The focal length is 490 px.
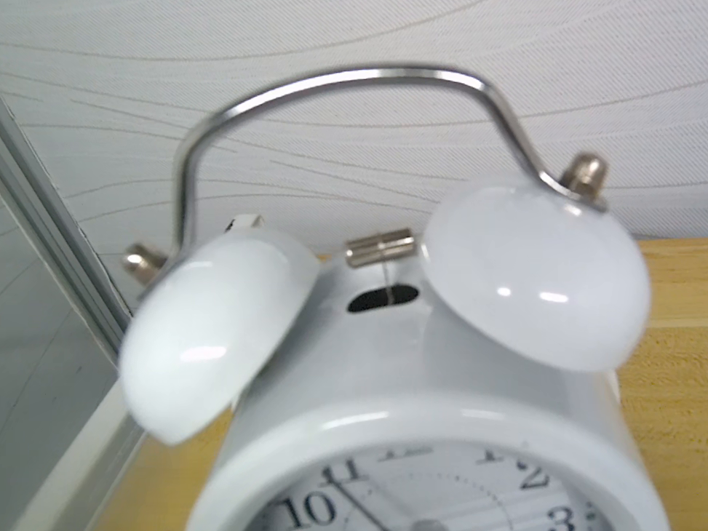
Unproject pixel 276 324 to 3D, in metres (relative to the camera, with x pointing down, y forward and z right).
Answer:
(0.009, 0.081, -0.012)

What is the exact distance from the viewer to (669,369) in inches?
6.41

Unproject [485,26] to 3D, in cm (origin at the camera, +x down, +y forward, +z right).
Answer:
(-16.0, 35.0, 9.7)

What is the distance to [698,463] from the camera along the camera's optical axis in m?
0.135

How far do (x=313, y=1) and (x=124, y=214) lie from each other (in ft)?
0.967

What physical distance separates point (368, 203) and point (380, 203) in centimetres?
1.2

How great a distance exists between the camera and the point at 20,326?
1.747 ft

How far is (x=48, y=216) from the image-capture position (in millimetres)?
539

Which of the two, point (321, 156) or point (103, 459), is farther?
point (321, 156)

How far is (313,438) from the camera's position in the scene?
6.8 centimetres

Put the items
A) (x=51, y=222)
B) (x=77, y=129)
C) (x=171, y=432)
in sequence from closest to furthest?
(x=171, y=432) < (x=77, y=129) < (x=51, y=222)

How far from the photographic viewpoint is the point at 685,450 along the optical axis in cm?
13.9

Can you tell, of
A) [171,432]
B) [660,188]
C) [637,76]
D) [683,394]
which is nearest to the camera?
[171,432]

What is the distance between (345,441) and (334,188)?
0.402m

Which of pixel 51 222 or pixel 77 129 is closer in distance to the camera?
pixel 77 129

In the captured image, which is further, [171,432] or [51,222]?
[51,222]

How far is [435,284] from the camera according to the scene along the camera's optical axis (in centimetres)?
7.9

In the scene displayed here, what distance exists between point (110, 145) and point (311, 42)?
0.744 ft

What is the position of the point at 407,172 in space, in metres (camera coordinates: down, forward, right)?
(-0.075, 0.431, 0.050)

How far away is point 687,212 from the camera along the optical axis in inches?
15.10

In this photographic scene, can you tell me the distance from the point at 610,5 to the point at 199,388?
1.191 feet

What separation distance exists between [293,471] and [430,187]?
383 mm

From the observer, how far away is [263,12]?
0.389 metres
